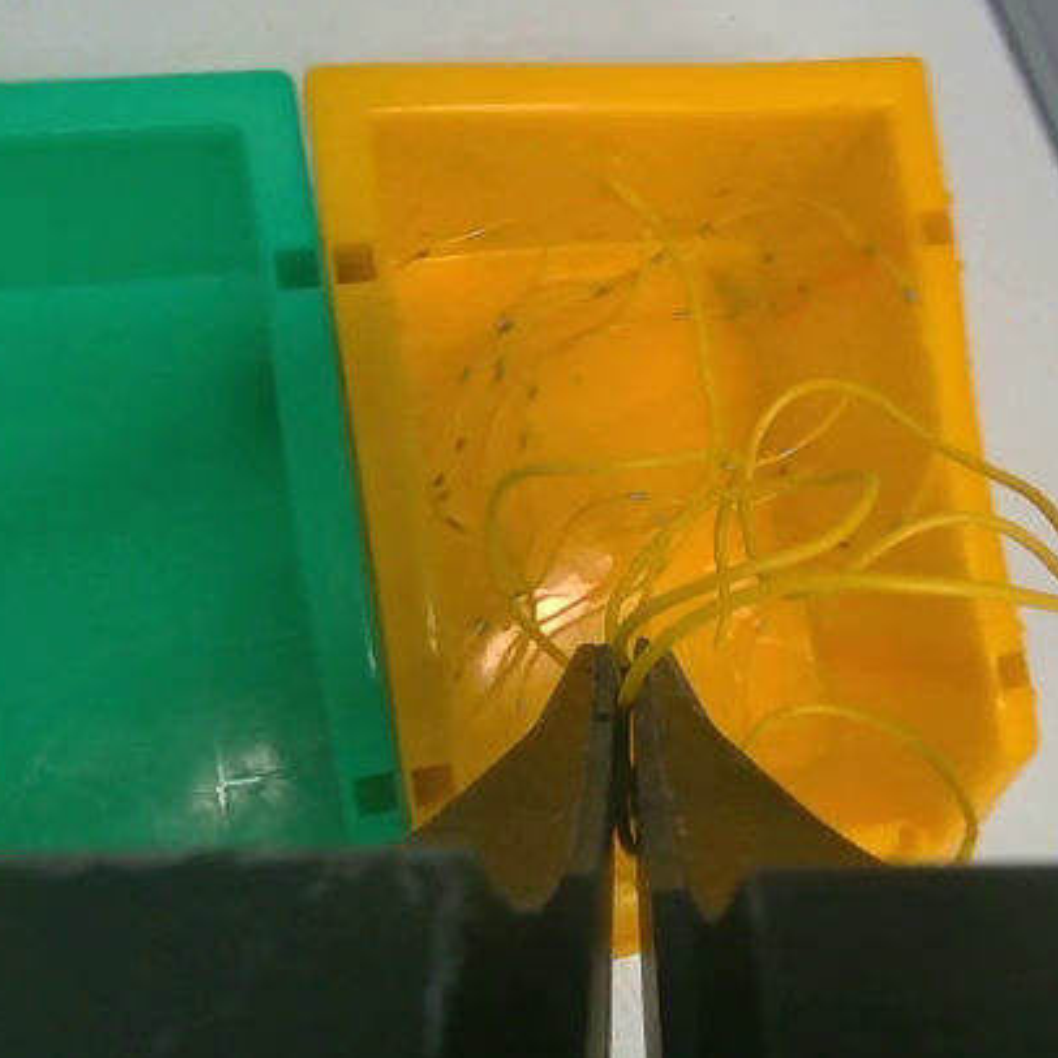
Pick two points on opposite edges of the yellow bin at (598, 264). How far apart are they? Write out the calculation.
Real size ≈ 11.6 cm
Opposite edges: (366, 503), (972, 412)
Apparent size = √((972 - 366)² + (503 - 412)²) = 613 px
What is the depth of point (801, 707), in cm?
25.5
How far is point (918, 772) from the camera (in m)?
0.225
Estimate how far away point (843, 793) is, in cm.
23.7
